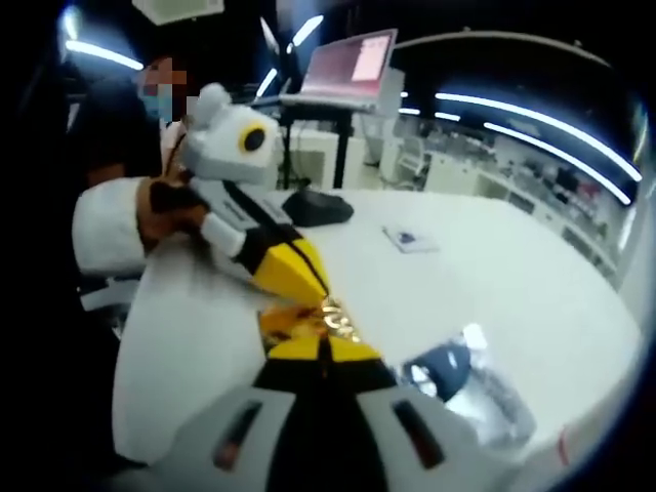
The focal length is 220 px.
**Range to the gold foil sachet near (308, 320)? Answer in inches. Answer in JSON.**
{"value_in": 5.6}

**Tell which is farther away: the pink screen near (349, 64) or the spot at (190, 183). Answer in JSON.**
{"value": "pink screen near (349, 64)"}

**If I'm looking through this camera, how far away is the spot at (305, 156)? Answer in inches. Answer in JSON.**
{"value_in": 72.6}

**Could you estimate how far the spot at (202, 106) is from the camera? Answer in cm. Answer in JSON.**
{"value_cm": 12.4}

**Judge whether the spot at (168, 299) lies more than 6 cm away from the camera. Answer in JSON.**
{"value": true}

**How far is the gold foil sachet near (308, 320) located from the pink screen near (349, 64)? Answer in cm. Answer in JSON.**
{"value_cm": 64.1}

